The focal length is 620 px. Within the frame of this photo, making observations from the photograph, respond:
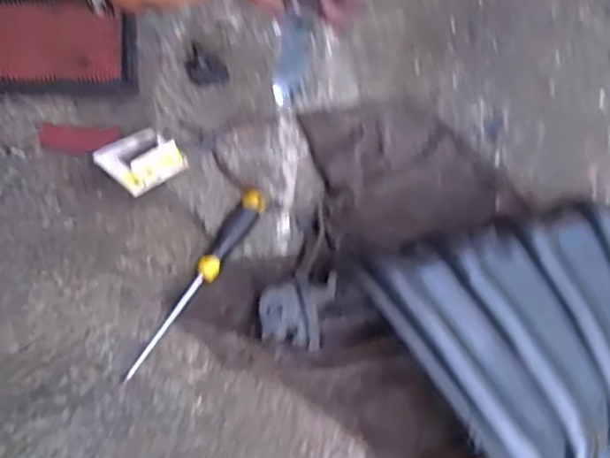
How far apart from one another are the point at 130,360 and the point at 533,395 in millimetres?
416

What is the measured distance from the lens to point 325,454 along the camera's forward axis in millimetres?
706

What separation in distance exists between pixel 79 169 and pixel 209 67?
195 millimetres

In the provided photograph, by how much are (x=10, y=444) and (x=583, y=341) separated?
575 mm

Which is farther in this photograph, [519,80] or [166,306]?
[519,80]

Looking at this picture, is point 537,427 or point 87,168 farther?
point 87,168

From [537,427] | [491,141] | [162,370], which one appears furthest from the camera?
[491,141]

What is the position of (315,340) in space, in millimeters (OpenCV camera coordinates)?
(11, 122, 679)

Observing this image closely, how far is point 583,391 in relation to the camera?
60.5 centimetres

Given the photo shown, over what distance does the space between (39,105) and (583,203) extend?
24.73 inches

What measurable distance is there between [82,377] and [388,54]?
20.96 inches

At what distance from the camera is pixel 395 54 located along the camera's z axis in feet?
2.625

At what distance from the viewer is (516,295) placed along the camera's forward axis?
0.608 metres

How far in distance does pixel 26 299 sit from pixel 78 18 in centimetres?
33.6

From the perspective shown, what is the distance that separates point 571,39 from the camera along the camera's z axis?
84.4 centimetres

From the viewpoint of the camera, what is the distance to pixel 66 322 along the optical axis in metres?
0.675

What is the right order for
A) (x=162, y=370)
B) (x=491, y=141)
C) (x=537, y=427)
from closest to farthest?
(x=537, y=427)
(x=162, y=370)
(x=491, y=141)

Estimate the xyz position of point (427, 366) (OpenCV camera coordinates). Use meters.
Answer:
(0.119, 0.133, 0.604)

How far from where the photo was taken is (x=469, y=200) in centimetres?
75.9

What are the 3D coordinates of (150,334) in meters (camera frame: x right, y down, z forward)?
(-0.170, 0.117, 0.687)

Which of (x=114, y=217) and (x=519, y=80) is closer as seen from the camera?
(x=114, y=217)

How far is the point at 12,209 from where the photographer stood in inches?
27.72

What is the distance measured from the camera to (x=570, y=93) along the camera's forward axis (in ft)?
2.743
